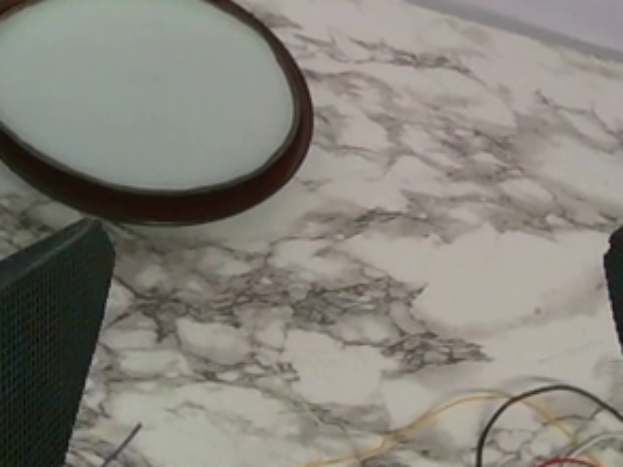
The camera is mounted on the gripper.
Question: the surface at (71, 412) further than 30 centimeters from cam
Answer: no

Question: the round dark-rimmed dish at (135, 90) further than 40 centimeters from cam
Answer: yes

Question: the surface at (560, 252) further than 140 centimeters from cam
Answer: no

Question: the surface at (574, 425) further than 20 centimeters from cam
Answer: yes

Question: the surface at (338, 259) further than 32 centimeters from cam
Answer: yes

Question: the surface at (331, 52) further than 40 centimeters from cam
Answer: yes

